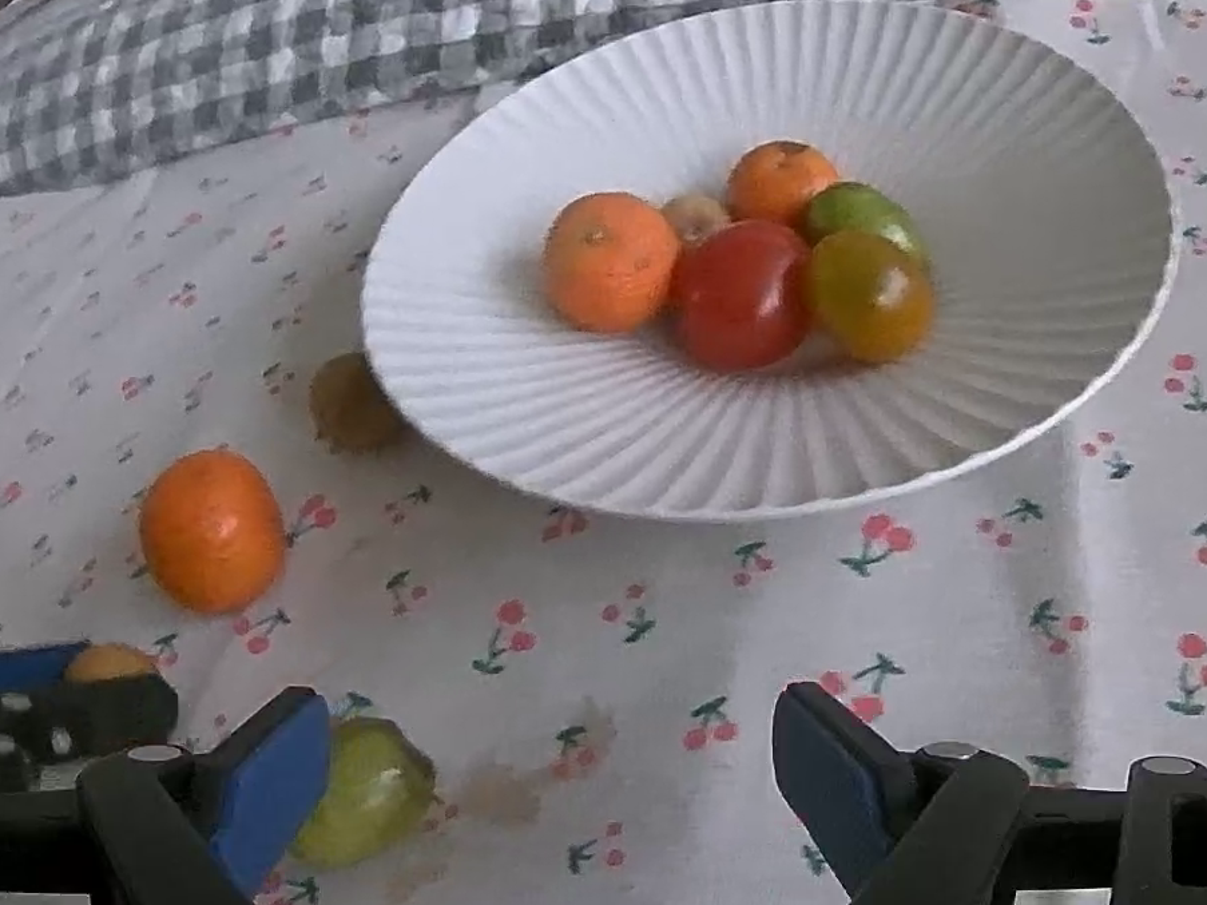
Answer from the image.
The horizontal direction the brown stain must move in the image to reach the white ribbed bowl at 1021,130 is right.
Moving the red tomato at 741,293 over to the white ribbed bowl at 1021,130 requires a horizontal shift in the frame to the right.
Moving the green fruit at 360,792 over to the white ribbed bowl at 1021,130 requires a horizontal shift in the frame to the right.
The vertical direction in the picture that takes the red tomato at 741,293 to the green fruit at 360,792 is down.
